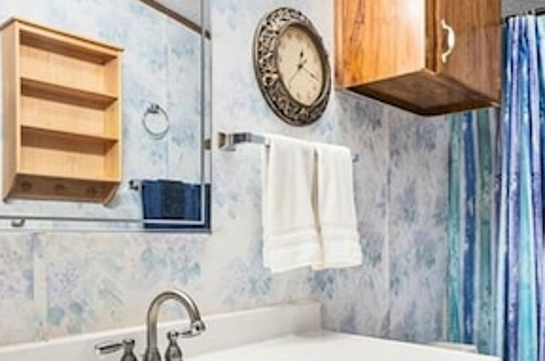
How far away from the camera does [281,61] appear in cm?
134

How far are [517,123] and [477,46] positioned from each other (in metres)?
0.43

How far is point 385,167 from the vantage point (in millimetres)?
1696

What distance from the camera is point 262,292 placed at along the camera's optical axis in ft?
4.06

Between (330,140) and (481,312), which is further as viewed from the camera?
(481,312)

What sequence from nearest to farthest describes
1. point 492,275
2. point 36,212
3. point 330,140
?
point 36,212 → point 330,140 → point 492,275

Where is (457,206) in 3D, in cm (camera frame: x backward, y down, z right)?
(-200, 11, 75)

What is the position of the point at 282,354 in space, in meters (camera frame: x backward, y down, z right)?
(-1.06, 0.38, 0.03)

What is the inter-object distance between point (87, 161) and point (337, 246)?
59 cm

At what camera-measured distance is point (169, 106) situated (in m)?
1.08

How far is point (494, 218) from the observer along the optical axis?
1.88 meters

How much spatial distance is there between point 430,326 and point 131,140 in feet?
4.48

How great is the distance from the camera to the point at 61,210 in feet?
2.96

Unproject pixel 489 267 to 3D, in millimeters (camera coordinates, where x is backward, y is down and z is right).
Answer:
(-1906, 345, 855)

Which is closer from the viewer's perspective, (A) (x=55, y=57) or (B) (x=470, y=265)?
(A) (x=55, y=57)

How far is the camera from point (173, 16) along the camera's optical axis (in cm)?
112

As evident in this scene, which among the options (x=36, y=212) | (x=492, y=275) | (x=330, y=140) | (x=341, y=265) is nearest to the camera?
(x=36, y=212)

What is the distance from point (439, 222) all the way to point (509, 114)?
1.57 feet

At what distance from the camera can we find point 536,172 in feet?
5.72

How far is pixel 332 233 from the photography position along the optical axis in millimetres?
1209

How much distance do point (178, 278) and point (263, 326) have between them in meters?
0.25

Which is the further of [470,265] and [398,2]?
[470,265]

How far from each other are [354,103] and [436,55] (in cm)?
32
